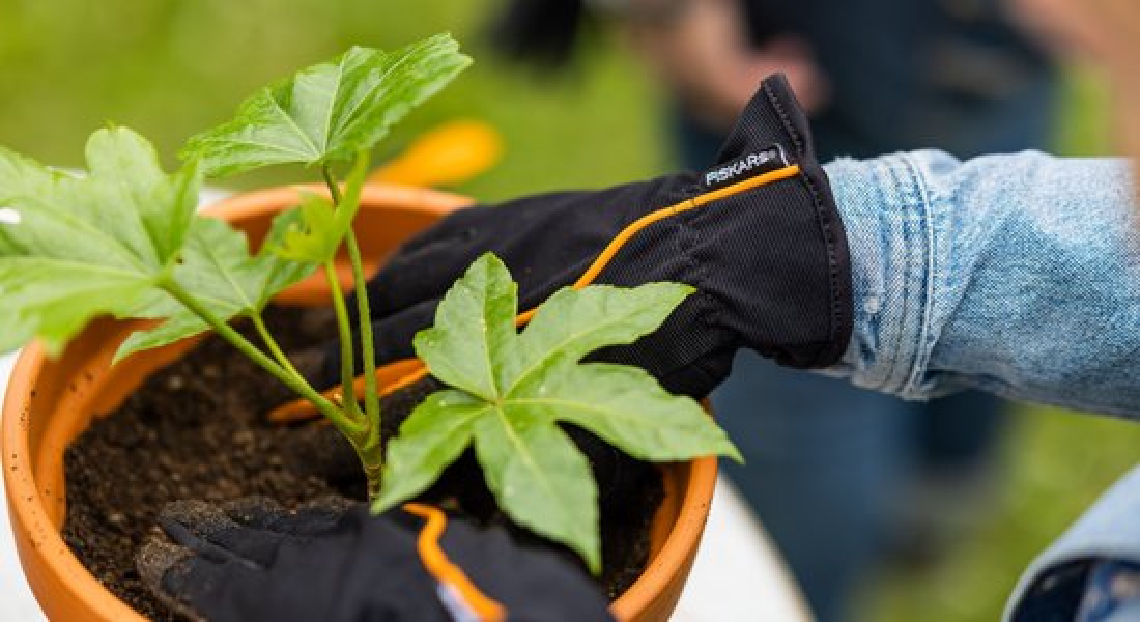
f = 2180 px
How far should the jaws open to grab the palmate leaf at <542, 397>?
0.118 meters
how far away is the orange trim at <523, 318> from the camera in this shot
0.885 meters
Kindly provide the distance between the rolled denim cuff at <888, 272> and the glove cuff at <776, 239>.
0.049 meters
